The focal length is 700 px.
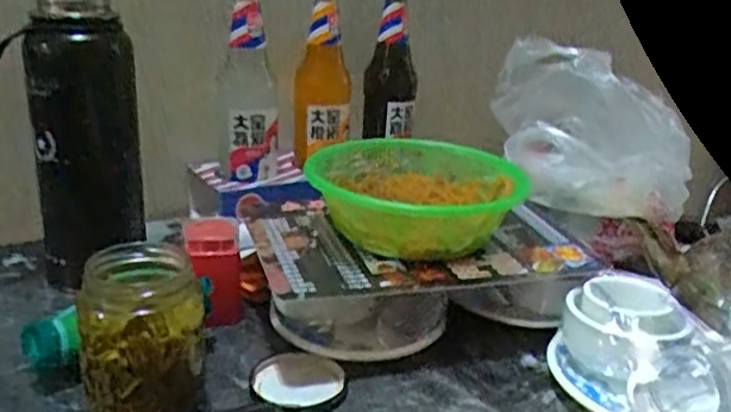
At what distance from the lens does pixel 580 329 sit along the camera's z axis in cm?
53.3

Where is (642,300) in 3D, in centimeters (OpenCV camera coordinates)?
(20.4, 7.0, 51.7)

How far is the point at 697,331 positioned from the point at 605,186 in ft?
0.657

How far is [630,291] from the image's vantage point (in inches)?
20.76

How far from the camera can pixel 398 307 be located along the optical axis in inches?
21.24

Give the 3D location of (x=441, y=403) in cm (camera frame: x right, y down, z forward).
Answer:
(5.3, 13.9, 49.5)

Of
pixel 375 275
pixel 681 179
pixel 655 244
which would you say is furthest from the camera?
pixel 681 179

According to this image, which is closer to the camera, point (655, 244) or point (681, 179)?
point (655, 244)

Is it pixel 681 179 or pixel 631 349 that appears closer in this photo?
pixel 631 349

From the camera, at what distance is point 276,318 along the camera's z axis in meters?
0.512

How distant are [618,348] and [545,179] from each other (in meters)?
0.247

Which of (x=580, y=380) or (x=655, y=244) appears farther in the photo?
(x=655, y=244)

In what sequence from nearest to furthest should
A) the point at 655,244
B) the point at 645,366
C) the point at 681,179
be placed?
1. the point at 645,366
2. the point at 655,244
3. the point at 681,179

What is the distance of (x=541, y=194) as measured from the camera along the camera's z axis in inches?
27.59

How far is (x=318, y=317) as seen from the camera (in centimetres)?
51.6

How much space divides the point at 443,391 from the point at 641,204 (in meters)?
0.306

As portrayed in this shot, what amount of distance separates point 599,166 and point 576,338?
0.198 metres

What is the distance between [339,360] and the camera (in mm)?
508

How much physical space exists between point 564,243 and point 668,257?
84mm

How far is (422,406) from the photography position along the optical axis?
486mm

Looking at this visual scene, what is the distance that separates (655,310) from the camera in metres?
0.505

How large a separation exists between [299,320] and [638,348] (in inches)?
9.34

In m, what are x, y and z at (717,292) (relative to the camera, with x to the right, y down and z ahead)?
(0.283, 0.069, 0.563)
